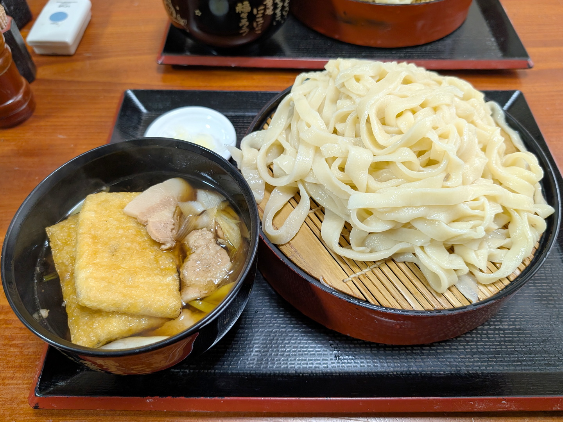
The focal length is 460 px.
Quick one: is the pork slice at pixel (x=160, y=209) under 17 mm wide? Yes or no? no
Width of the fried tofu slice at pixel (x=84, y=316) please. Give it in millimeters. 72 mm
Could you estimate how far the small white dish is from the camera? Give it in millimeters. 408 mm
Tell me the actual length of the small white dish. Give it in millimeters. 74 mm
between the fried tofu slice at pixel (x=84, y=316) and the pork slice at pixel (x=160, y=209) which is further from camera the pork slice
